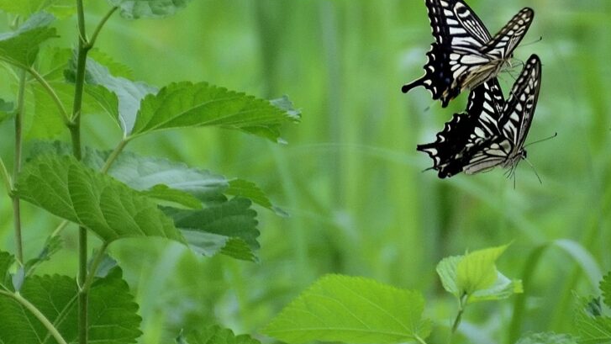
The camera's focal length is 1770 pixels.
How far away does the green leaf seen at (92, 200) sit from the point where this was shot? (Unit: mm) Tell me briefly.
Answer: Estimated at 712 millimeters.
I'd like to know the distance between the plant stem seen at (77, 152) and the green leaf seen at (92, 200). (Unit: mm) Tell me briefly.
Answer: It's about 42 millimeters.
